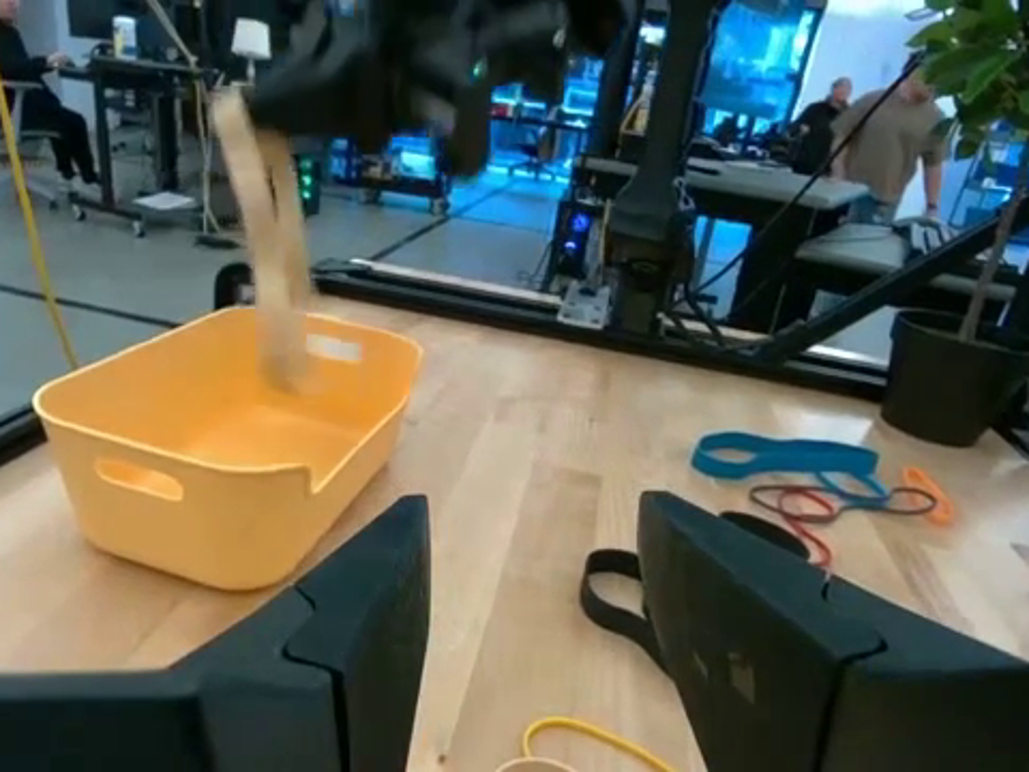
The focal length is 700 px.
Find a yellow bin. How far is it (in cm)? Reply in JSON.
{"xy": [153, 459], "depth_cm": 29.0}
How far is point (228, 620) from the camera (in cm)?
31.5
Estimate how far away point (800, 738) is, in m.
0.06
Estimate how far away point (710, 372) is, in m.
0.71
